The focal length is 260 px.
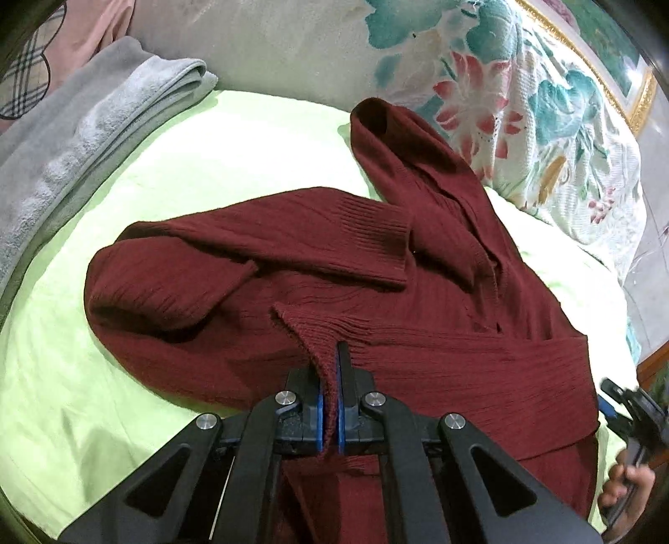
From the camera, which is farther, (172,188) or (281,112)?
(281,112)

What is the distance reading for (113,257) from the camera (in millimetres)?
131

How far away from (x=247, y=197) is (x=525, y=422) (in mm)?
353

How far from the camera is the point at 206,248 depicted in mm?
167

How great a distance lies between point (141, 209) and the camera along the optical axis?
18.8 centimetres

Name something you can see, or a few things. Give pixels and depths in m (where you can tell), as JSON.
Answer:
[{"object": "dark red knit sweater", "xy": [439, 335], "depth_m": 0.201}, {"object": "light green bedsheet", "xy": [84, 398]}, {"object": "floral quilt", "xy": [523, 105]}, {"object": "ribbed cuff", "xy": [372, 234], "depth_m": 0.212}, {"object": "folded grey towel", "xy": [84, 126]}]

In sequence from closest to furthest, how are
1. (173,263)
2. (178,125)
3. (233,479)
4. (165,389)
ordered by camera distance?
(233,479) → (165,389) → (173,263) → (178,125)

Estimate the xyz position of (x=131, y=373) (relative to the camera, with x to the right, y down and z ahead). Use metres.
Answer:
(-0.124, 0.059, 0.123)

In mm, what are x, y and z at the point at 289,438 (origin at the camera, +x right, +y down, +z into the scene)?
(-11, 45, 65)

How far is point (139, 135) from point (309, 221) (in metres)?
0.254

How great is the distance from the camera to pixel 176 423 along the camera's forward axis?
122 mm

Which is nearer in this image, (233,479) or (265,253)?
(233,479)

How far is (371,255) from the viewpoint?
0.681ft

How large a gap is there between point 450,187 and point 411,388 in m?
0.242

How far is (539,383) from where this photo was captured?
0.199 m

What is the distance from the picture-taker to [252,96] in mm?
313

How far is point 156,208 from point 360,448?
239 mm

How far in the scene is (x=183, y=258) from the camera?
0.153 m
